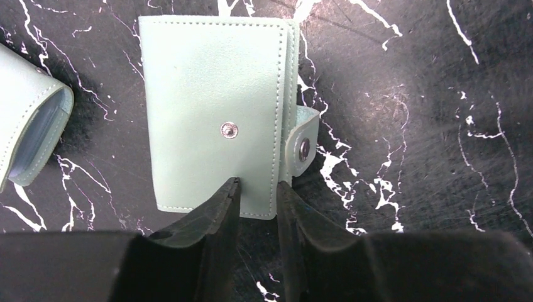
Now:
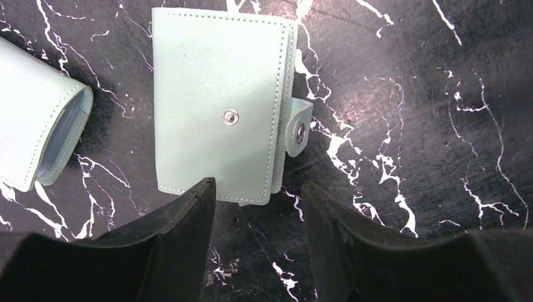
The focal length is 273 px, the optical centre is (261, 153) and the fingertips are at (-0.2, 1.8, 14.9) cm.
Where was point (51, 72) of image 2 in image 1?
[27, 69]
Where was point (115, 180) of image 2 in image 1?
[96, 185]
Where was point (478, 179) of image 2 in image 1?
[487, 212]
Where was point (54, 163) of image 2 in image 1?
[32, 164]
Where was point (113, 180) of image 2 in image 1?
[94, 185]
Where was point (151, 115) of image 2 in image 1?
[135, 120]
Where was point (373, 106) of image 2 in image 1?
[374, 125]
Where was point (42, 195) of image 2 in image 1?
[21, 194]
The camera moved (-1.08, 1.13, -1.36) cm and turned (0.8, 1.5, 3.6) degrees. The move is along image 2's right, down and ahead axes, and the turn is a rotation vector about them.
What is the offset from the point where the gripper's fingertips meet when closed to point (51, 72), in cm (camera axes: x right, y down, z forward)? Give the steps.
In image 1: (27, 69)
Lens distortion: small
With the camera's turn undone = (27, 69) rotated by (-0.8, -1.5, -3.6) degrees = (10, 87)
Parallax in x = 10 - 51 = -41 px
Pixels from centre = 10 - 261 = -251 px
Depth = (focal length * move right - pixels from centre * move ahead) / parallax = (273 * (-1.08) - (-251) * (-1.36)) / (-41) = (-294.84 - 341.36) / (-41) = -636.2 / (-41) = 15.5 cm
Right of the camera: about -12.1 cm
Down from the camera: about -4.7 cm
Offset = (right, down, depth) - fingertips = (-12.1, -4.7, 15.5) - (-0.2, 1.8, 14.9) = (-11.9, -6.5, 0.6) cm
Between the fingers? no
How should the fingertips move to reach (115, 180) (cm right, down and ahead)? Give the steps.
In image 1: (96, 185)
Lens distortion: small
With the camera's turn undone = (96, 185) rotated by (-0.8, -1.5, -3.6) degrees = (88, 200)
Parallax in x = 88 - 115 = -27 px
Pixels from centre = 88 - 261 = -173 px
Depth = (focal length * move right - pixels from centre * move ahead) / parallax = (273 * (-1.08) - (-173) * (-1.36)) / (-27) = (-294.84 - 235.28) / (-27) = -530.12 / (-27) = 19.6 cm
Right of the camera = (x - centre x) * depth / focal length = (115 - 261) * 19.6 / 273 = -10.5 cm
Down from the camera = (y - centre y) * depth / focal length = (180 - 153) * 19.6 / 273 = 1.9 cm
Offset = (right, down, depth) - fingertips = (-10.5, 1.9, 19.6) - (-0.2, 1.8, 14.9) = (-10.3, 0.1, 4.7) cm
Between the fingers? no
